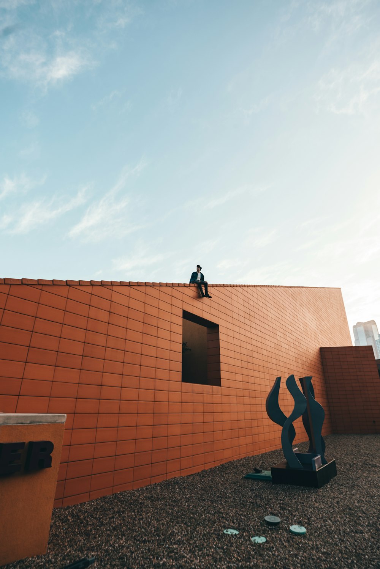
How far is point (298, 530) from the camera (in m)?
3.536
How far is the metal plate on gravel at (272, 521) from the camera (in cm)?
379.1
